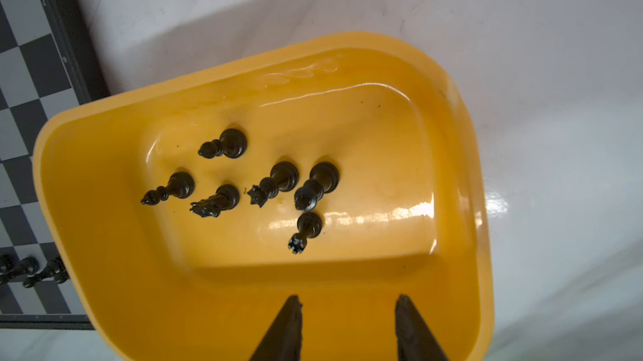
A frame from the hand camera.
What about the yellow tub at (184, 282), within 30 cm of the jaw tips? Yep.
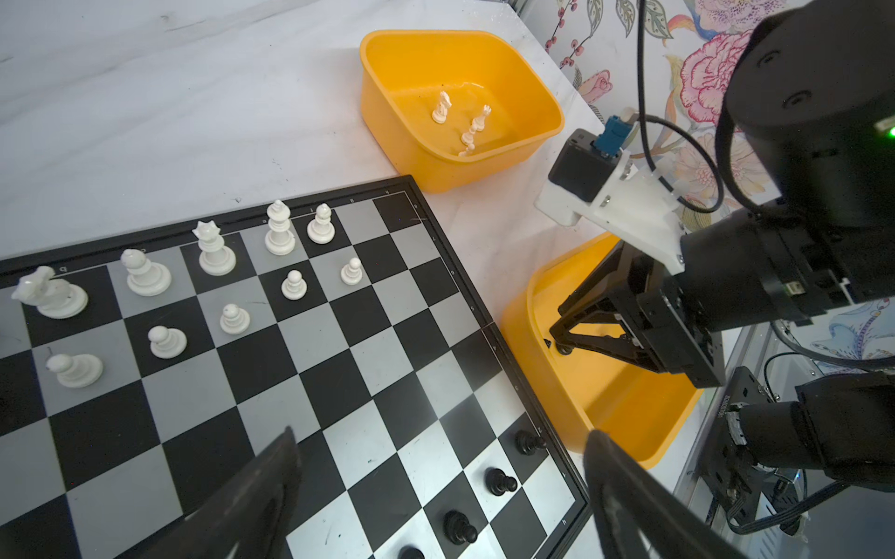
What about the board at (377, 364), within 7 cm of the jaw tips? Nope.
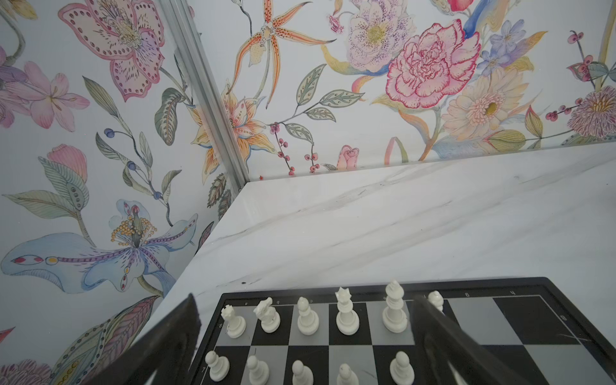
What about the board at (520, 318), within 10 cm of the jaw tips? Nope.
